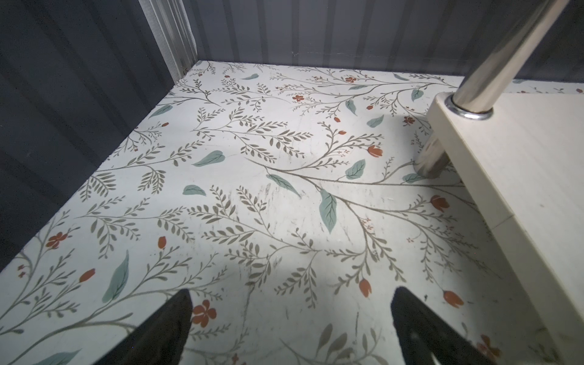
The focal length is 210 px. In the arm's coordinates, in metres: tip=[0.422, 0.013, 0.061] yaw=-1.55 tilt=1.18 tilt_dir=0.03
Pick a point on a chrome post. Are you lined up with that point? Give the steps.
Chrome post: at (477, 94)
Spot straight below the gripper: (292, 320)
Offset right in the image ≈ 0.126 m
Offset up in the image ≈ 0.108 m
Image right, in the arm's axes = (cos(yaw), sin(yaw)) = (cos(-1.55), sin(-1.55)) = (0.021, -1.000)
Image up, in the arm's axes = (-sin(yaw), cos(yaw)) = (1.000, 0.021)
Move = offset right * image right + offset up * image up = 0.126 * (0.021, -1.000) + 0.108 * (1.000, 0.021) = (0.111, -0.124) m
Goal = tip + move = (0.422, 0.013) + (0.111, -0.124) = (0.533, -0.111) m
Distance to move = sqrt(0.111^2 + (-0.124)^2) = 0.166 m
Lined up (within 0.02 m)? 0.166 >= 0.02, so no
